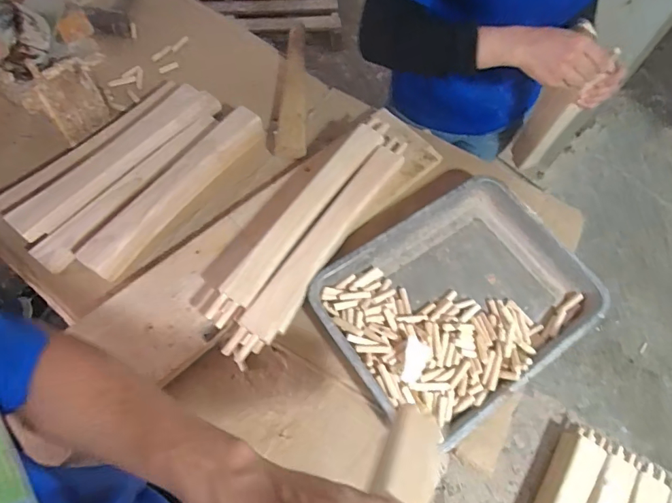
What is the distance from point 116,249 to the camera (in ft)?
2.12

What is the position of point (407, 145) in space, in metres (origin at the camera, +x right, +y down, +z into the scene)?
(0.130, -0.191, 0.800)

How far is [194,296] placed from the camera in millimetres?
659

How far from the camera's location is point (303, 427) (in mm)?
614

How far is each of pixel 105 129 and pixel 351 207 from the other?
468 mm

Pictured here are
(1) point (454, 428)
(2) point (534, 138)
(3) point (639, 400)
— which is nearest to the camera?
(1) point (454, 428)

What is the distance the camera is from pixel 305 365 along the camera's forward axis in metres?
0.65

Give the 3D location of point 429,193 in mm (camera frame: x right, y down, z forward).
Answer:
(171, -106, 809)

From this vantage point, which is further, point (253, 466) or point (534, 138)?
point (534, 138)

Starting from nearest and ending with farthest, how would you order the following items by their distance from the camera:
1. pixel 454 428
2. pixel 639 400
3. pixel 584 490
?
pixel 454 428 < pixel 584 490 < pixel 639 400

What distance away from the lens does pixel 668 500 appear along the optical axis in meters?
0.67

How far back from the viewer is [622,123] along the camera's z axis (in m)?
1.91

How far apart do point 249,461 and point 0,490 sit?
6.05 inches

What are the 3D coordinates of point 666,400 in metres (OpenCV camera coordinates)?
(1.076, 0.485, 1.442)

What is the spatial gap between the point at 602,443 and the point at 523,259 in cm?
31.8

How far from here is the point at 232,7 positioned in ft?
6.47

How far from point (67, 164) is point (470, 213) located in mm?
689

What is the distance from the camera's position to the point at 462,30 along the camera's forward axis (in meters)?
0.65

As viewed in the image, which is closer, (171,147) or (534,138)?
(171,147)

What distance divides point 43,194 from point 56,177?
3.8 cm

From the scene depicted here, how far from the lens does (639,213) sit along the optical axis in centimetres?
172.4

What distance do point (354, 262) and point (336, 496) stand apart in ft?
1.30

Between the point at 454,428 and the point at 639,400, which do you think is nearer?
the point at 454,428
